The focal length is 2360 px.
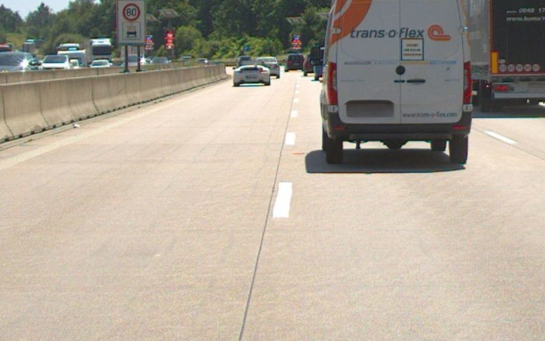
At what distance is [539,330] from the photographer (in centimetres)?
1281

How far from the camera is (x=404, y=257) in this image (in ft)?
57.0

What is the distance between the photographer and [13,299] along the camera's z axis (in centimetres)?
1458

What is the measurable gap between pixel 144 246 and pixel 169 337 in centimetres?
586

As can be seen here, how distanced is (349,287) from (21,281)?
86.5 inches

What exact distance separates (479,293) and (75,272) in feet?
9.94

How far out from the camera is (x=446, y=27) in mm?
29515

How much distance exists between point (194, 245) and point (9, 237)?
179 cm

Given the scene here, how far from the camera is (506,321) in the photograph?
43.7 feet

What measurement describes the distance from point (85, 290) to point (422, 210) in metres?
7.65

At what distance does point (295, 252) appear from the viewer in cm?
1774

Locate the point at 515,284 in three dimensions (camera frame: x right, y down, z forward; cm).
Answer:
(157, 73, 1528)

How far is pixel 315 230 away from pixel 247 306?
582 cm

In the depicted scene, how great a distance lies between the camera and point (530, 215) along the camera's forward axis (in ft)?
70.4

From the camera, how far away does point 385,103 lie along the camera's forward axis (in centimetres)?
2953

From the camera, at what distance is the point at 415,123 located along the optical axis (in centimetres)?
2948

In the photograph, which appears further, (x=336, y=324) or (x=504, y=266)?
(x=504, y=266)

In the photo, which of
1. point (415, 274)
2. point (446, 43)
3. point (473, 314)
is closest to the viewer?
point (473, 314)

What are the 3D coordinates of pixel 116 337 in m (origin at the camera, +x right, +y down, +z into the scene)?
(-0.83, 0.87, 12.57)

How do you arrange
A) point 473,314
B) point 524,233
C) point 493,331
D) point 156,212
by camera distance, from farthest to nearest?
point 156,212 > point 524,233 > point 473,314 > point 493,331

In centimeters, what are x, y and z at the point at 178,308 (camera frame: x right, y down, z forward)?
(-55, 81, 1395)

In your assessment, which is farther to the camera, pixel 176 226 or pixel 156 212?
pixel 156 212

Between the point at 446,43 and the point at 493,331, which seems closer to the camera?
the point at 493,331
